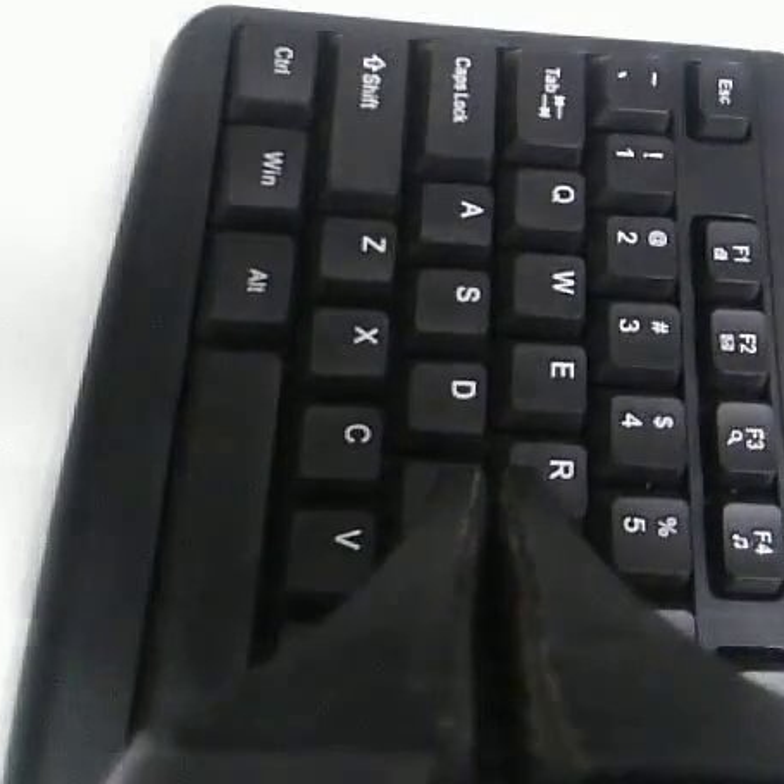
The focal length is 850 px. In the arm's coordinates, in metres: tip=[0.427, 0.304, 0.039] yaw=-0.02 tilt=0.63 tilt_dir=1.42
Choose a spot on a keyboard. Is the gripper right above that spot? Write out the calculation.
Keyboard: at (421, 254)
Where the gripper would land: (465, 572)
Error right in the image ≈ -0.009 m
Error up in the image ≈ 0.061 m
Image right, in the arm's axes = (cos(yaw), sin(yaw)) = (cos(-0.02), sin(-0.02)) = (1.000, -0.020)
Image up, in the arm's axes = (-sin(yaw), cos(yaw)) = (0.020, 1.000)
Move = error right × image right + error up × image up = -0.009 × (1.000, -0.020) + 0.061 × (0.020, 1.000) = (-0.008, 0.061) m
Goal = tip + move = (0.427, 0.304) + (-0.008, 0.061) = (0.419, 0.365) m
Distance to move = √((-0.008)² + 0.061²) = 0.062 m
Lined up (within 0.02 m)? 0.062 ≥ 0.02, so no
